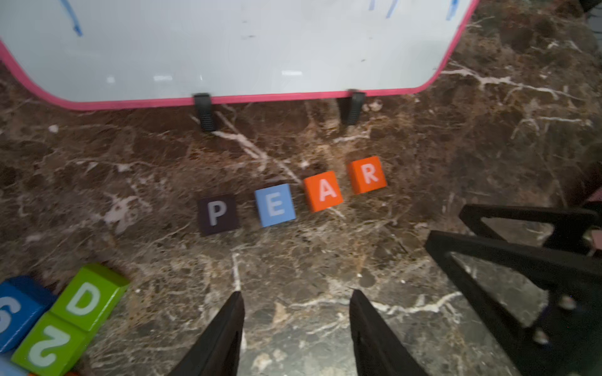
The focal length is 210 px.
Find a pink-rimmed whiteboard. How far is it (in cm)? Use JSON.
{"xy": [107, 54], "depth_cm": 14.1}
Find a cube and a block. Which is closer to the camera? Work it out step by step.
Cube: pixel (53, 346), depth ≈ 13.5 cm
Block: pixel (272, 199), depth ≈ 18.3 cm
Comparison: 13.5 < 18.3
Closer to the camera: cube
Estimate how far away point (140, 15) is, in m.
0.134
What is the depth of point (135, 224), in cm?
17.1
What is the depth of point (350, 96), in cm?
20.3
